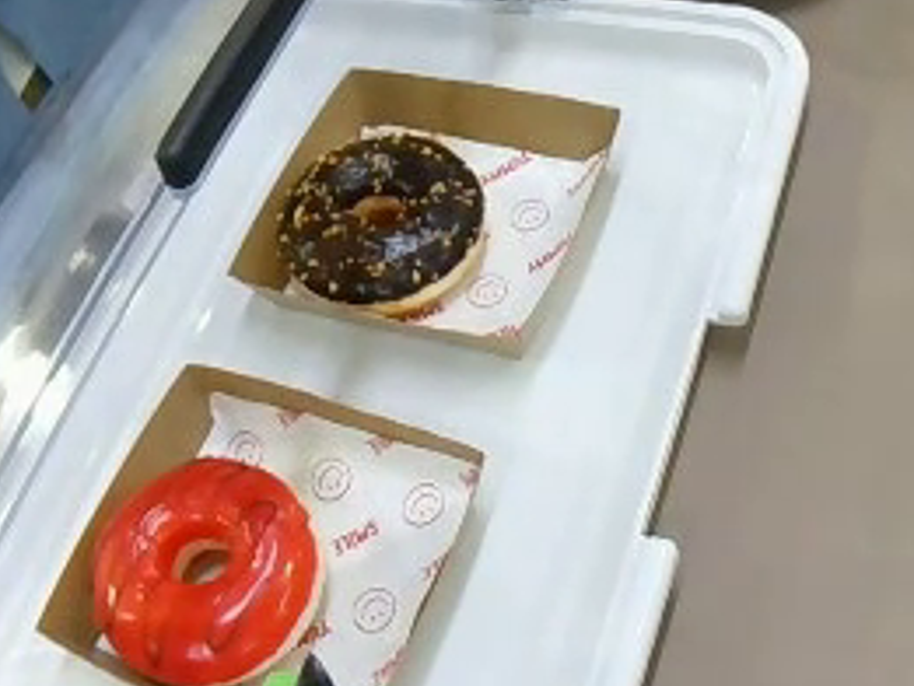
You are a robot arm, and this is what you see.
> I'm curious how wide the chocolate donut located at (x=379, y=232) is.
a: 8.9 cm
b: 6.4 cm
a: 8.9 cm
> Between the red-glazed donut located at (x=194, y=635) and the chocolate donut located at (x=379, y=232), what's closest to the camera?
a: the red-glazed donut
b: the chocolate donut
a: the red-glazed donut
